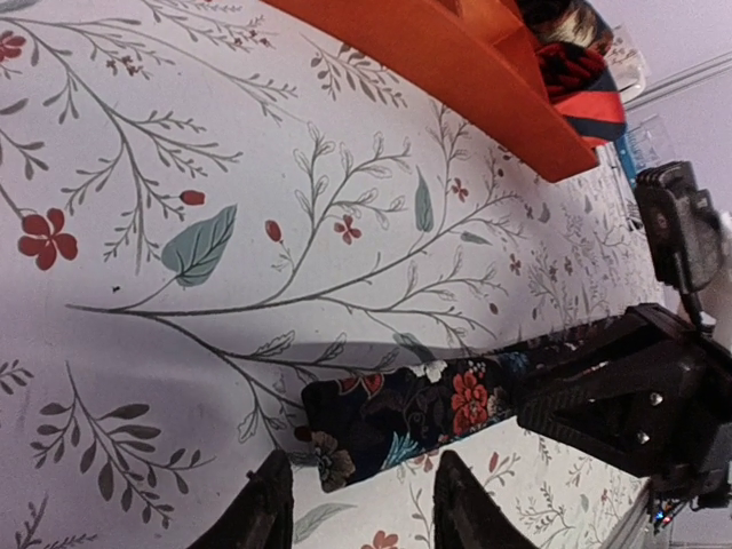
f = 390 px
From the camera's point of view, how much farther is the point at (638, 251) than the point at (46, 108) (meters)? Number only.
0.415
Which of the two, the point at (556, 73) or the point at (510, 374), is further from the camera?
point at (556, 73)
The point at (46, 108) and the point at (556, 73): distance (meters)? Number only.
0.319
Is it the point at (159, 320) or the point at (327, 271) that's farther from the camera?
point at (327, 271)
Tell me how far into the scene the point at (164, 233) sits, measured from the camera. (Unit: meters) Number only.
0.110
